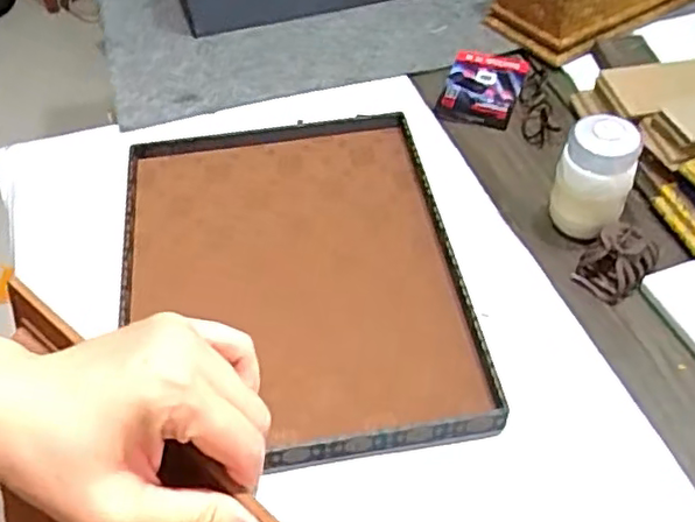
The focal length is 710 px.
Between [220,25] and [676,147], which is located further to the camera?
[220,25]

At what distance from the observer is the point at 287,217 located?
2.694ft

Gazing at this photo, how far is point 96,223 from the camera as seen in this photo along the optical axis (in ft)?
3.36

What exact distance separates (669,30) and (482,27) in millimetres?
308

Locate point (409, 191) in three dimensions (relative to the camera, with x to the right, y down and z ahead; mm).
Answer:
(74, -82, 842)

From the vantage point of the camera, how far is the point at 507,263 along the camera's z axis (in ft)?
2.58

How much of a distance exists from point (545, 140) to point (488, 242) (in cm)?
21.5

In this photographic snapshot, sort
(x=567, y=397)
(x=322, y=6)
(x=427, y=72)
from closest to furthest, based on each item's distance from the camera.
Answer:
1. (x=567, y=397)
2. (x=427, y=72)
3. (x=322, y=6)

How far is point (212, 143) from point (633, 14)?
26.86 inches

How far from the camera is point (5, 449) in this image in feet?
0.87

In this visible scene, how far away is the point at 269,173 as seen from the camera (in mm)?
880

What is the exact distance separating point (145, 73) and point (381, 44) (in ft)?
1.15

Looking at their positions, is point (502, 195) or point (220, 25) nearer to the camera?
point (502, 195)

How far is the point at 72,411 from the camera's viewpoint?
0.862 feet

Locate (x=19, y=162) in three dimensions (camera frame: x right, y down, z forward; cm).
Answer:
(-44.8, -13.4, 97.4)

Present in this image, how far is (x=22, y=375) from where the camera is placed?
27.9 cm

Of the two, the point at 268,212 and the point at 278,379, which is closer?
the point at 278,379

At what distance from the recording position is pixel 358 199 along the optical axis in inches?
33.55

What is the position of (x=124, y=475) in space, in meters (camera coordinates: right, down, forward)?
(-0.082, 0.079, 0.263)

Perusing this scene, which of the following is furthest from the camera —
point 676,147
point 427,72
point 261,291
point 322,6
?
point 322,6

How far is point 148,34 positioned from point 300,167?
397 millimetres

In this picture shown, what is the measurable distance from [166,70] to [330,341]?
1.782 ft

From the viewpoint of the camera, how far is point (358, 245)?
786 millimetres
